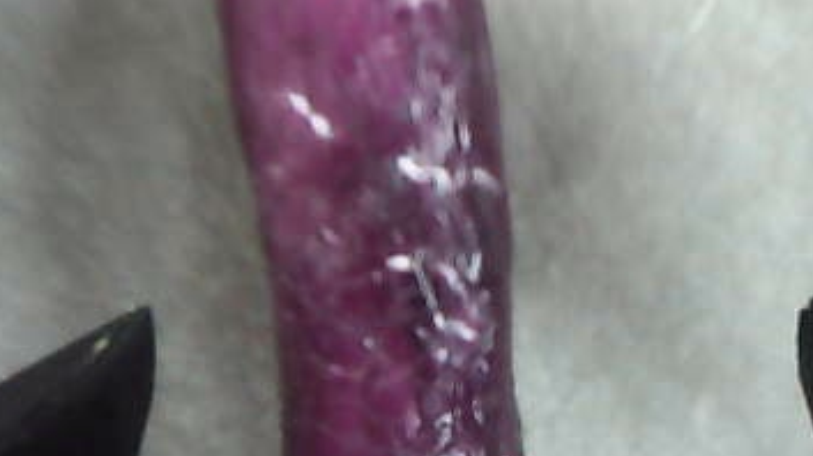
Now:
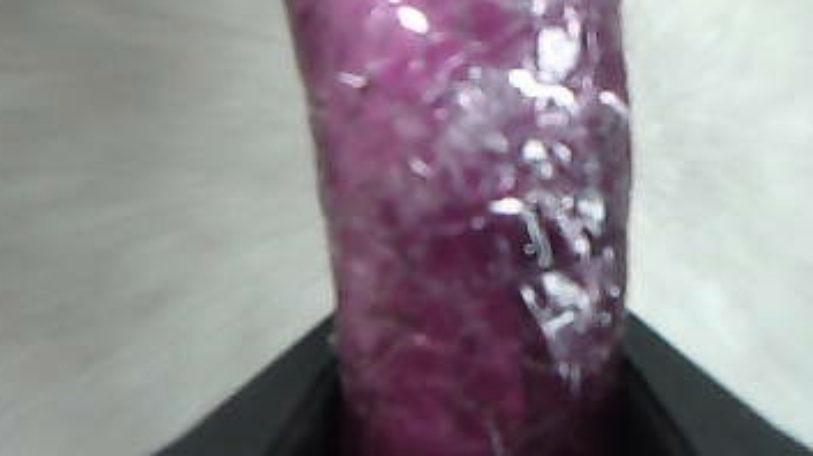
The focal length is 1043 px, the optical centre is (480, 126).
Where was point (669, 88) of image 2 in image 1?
[635, 190]
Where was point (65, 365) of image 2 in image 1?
out of view
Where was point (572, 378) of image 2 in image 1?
moved
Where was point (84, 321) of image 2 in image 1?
out of view
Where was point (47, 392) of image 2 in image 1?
out of view
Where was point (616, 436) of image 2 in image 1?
on the gripper
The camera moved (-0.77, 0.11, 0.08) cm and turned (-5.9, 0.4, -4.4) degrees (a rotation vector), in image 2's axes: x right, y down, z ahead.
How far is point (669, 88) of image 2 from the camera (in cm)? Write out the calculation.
Match in image 1: (635, 190)
Lens distortion: small
Without the rotation = (635, 190) rotated by (5.9, -0.4, 4.4) degrees = (626, 94)
Shift in x = 626 - 669 = -43 px
Pixels from centre = 626 - 480 = 146 px
Depth = (focal length * move right - pixels from centre * move ahead) / shift = (1043 * (-0.77) - 146 * 0.08) / (-43) = (-803.11 - 11.68) / (-43) = -814.79 / (-43) = 18.9 cm
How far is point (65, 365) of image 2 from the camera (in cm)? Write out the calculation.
Match in image 1: out of view, so can't triangulate
Depth ≈ 18.1 cm
